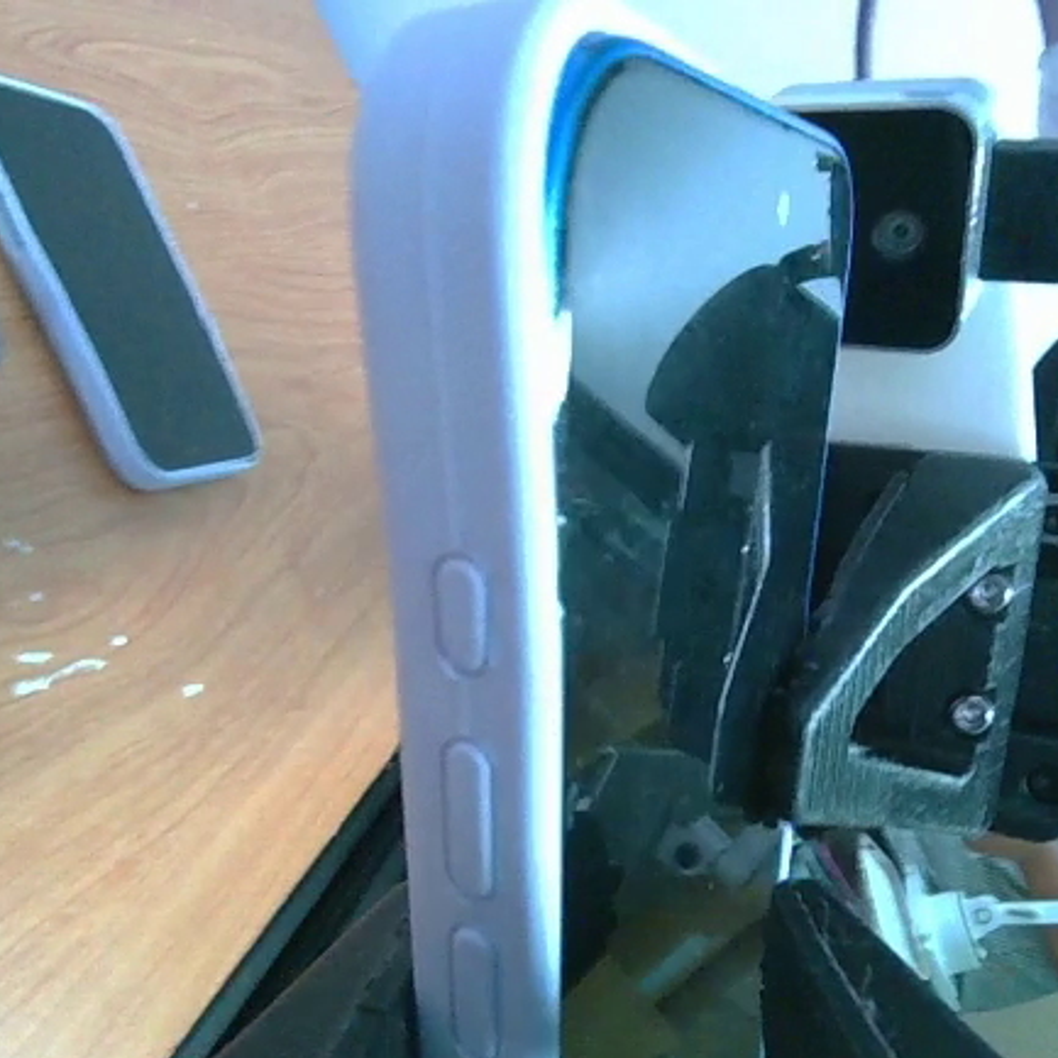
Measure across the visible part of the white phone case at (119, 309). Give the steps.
Physical size ≈ 15.4 cm
Edge pixels: (6, 76), (203, 480)
Apparent size = √((203 - 6)² + (480 - 76)²) = 449 px
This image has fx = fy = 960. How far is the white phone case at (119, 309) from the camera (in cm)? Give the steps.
Distance from the camera = focal length × physical size / apparent size = 960 × 15.4 / 449 = 32.9 cm
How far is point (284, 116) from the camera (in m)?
0.540
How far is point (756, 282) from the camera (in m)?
0.087
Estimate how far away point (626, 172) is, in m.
0.061
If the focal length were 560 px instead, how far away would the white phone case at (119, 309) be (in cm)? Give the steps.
Distance from the camera = focal length × physical size / apparent size = 560 × 15.4 / 449 = 19.2 cm
